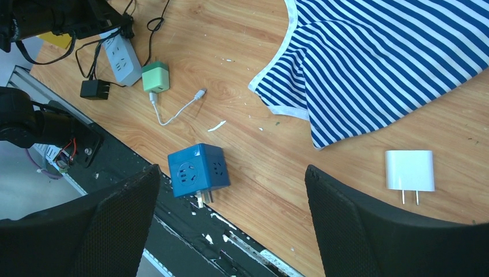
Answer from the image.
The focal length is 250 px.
From the wrist camera's view, which side of the black plug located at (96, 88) faces toward the gripper: left or right? Right
If this photo were flipped left to right, which half would the white power strip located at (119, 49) appear in, right or left? Right
